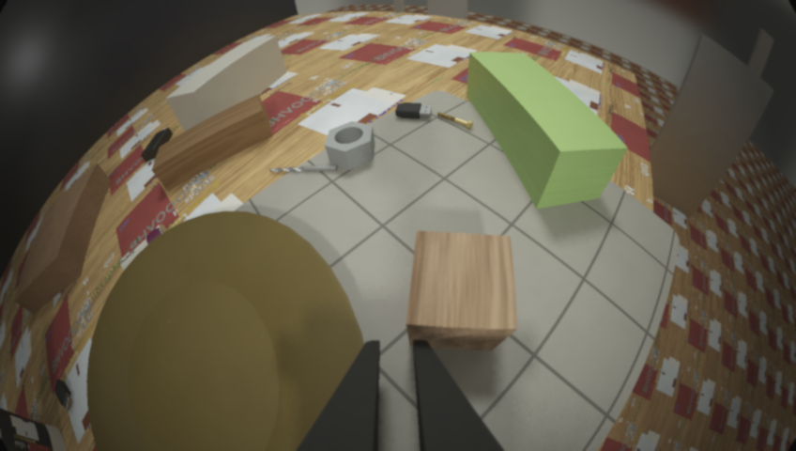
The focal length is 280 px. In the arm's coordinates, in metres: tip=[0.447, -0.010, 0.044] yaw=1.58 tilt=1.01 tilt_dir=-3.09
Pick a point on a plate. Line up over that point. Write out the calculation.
Plate: pixel (219, 340)
Going straight down, the gripper lands at: (400, 354)
Gap right in the image ≈ -0.095 m
Gap up in the image ≈ 0.001 m
Image right, in the arm's axes = (cos(yaw), sin(yaw)) = (cos(1.58), sin(1.58)) = (-0.009, 1.000)
Image up, in the arm's axes = (-sin(yaw), cos(yaw)) = (-1.000, -0.009)
Move = gap right * image right + gap up * image up = -0.095 * (-0.009, 1.000) + 0.001 * (-1.000, -0.009) = (0.000, -0.095) m
New position = tip + move = (0.447, -0.010) + (0.000, -0.095) = (0.447, -0.105) m
Length of the move = sqrt(0.000^2 + (-0.095)^2) = 0.095 m
Already lined up (within 0.02 m)? 0.095 >= 0.02, so no
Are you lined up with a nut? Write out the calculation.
Nut: pixel (351, 151)
Going straight down, the gripper lands at: (400, 354)
Gap right in the image ≈ -0.028 m
Gap up in the image ≈ 0.123 m
Image right, in the arm's axes = (cos(yaw), sin(yaw)) = (cos(1.58), sin(1.58)) = (-0.009, 1.000)
Image up, in the arm's axes = (-sin(yaw), cos(yaw)) = (-1.000, -0.009)
Move = gap right * image right + gap up * image up = -0.028 * (-0.009, 1.000) + 0.123 * (-1.000, -0.009) = (-0.123, -0.029) m
New position = tip + move = (0.447, -0.010) + (-0.123, -0.029) = (0.324, -0.039) m
Length of the move = sqrt((-0.123)^2 + (-0.029)^2) = 0.126 m
Lined up (within 0.02 m)? 0.126 >= 0.02, so no
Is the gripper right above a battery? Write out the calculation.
Battery: pixel (142, 245)
Going straight down, the gripper lands at: (400, 354)
Gap right in the image ≈ -0.192 m
Gap up in the image ≈ 0.058 m
Image right, in the arm's axes = (cos(yaw), sin(yaw)) = (cos(1.58), sin(1.58)) = (-0.009, 1.000)
Image up, in the arm's axes = (-sin(yaw), cos(yaw)) = (-1.000, -0.009)
Move = gap right * image right + gap up * image up = -0.192 * (-0.009, 1.000) + 0.058 * (-1.000, -0.009) = (-0.056, -0.193) m
New position = tip + move = (0.447, -0.010) + (-0.056, -0.193) = (0.391, -0.203) m
Length of the move = sqrt((-0.056)^2 + (-0.193)^2) = 0.201 m
Lined up (within 0.02 m)? 0.201 >= 0.02, so no
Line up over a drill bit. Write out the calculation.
Drill bit: pixel (306, 168)
Going straight down, the gripper lands at: (400, 354)
Gap right in the image ≈ -0.064 m
Gap up in the image ≈ 0.125 m
Image right, in the arm's axes = (cos(yaw), sin(yaw)) = (cos(1.58), sin(1.58)) = (-0.009, 1.000)
Image up, in the arm's axes = (-sin(yaw), cos(yaw)) = (-1.000, -0.009)
Move = gap right * image right + gap up * image up = -0.064 * (-0.009, 1.000) + 0.125 * (-1.000, -0.009) = (-0.124, -0.065) m
New position = tip + move = (0.447, -0.010) + (-0.124, -0.065) = (0.323, -0.075) m
Length of the move = sqrt((-0.124)^2 + (-0.065)^2) = 0.140 m
Already lined up (within 0.02 m)? 0.140 >= 0.02, so no
